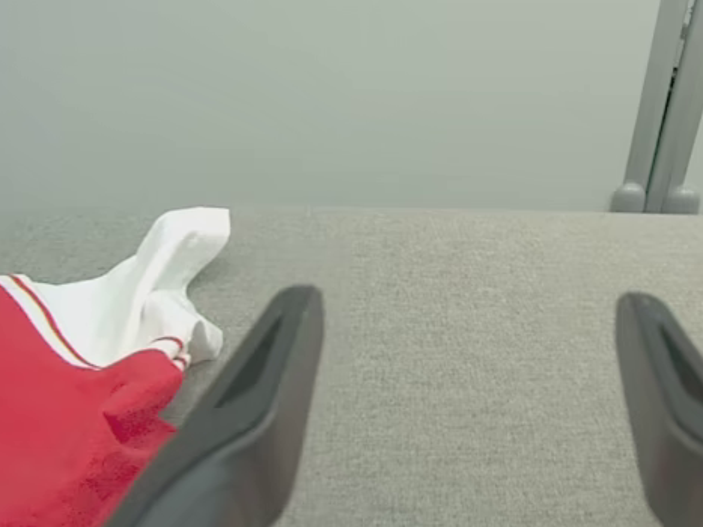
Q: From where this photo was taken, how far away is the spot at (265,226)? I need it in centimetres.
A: Estimated at 46 cm.
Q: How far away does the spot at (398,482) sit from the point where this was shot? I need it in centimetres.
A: Maybe 28 cm.
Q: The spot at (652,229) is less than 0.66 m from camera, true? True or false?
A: True
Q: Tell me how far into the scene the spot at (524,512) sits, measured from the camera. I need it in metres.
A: Roughly 0.26 m from the viewpoint.
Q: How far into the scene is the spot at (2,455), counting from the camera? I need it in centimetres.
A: Roughly 24 cm.
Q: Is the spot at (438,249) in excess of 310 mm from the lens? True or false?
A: True
